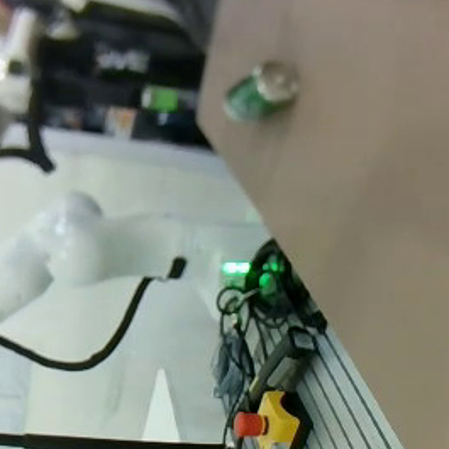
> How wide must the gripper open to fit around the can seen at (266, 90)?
Something like 5.3 cm.
